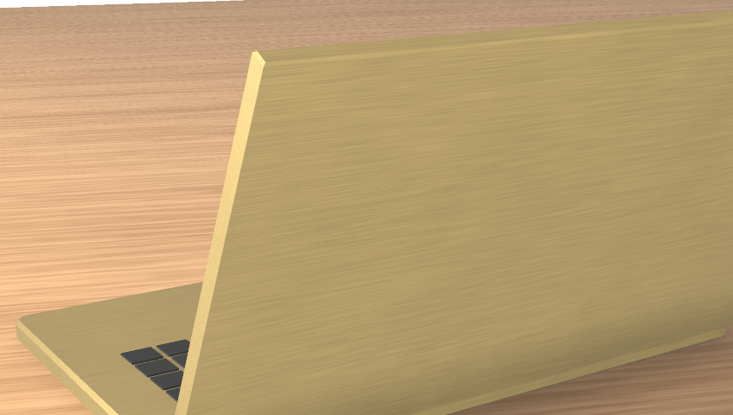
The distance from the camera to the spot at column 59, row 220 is 35.6 inches.
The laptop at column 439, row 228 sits 17.9 inches from the camera.
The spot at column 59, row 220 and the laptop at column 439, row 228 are 20.4 inches apart.
